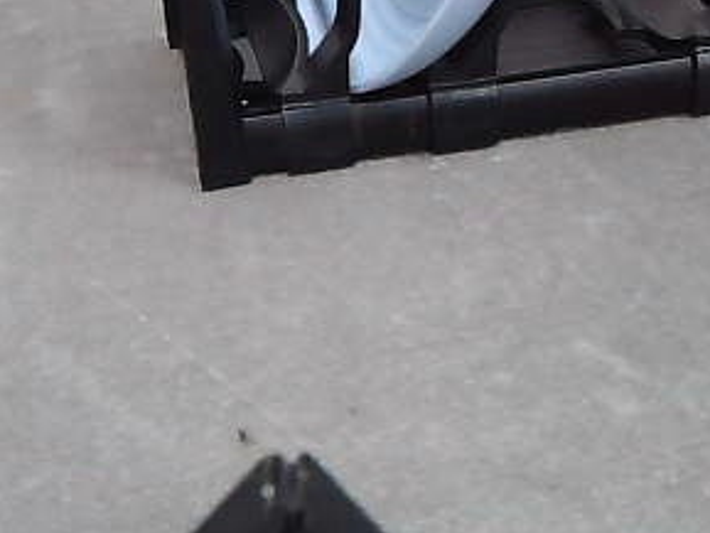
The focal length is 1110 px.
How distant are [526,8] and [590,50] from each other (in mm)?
43

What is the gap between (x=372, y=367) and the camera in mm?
294

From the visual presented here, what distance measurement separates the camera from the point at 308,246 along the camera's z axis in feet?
1.105

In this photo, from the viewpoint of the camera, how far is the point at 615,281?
0.322 m

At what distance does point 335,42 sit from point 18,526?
0.614ft

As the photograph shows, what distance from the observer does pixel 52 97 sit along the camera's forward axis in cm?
41.2

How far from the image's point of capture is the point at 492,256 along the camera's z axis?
0.331 m

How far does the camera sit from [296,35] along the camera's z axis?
392mm

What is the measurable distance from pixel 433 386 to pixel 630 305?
0.210 ft

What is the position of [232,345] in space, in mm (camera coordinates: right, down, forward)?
(-33, 21, 301)

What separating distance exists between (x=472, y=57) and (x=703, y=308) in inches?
4.54

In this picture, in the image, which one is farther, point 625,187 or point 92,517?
point 625,187

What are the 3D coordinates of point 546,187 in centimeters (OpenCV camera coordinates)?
(6.1, -2.5, 35.9)

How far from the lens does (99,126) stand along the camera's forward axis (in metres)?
0.395

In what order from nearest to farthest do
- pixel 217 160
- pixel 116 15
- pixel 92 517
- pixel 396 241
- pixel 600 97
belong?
pixel 92 517 → pixel 396 241 → pixel 217 160 → pixel 600 97 → pixel 116 15

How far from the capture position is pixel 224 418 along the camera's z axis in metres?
0.279

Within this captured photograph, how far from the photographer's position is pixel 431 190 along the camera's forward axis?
359 millimetres

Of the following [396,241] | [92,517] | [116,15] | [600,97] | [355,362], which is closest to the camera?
[92,517]

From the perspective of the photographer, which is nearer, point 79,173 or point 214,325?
point 214,325

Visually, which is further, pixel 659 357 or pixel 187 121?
pixel 187 121

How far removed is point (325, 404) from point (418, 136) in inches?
4.87

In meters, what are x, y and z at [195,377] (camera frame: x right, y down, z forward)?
(-0.042, 0.029, 0.292)
